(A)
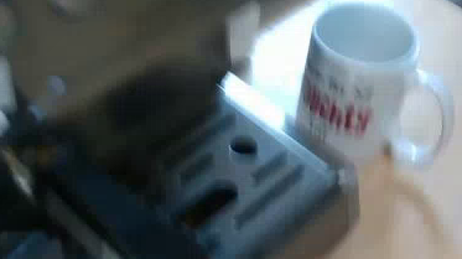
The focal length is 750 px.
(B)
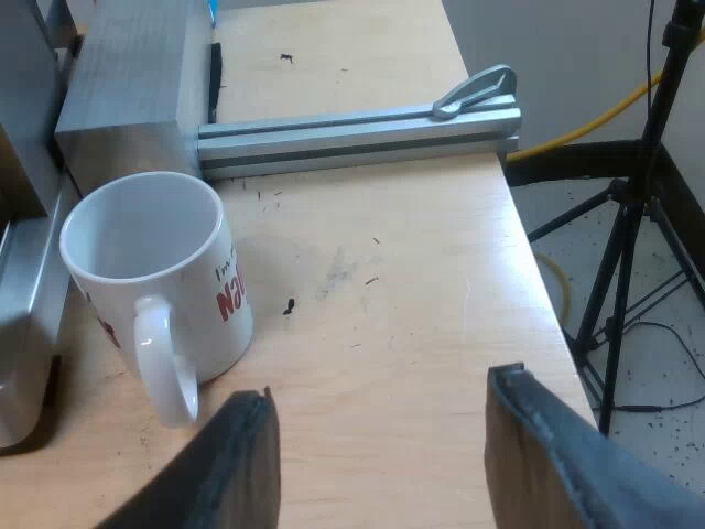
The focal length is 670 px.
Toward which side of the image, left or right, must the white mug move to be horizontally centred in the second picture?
right
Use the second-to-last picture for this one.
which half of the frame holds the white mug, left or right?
right
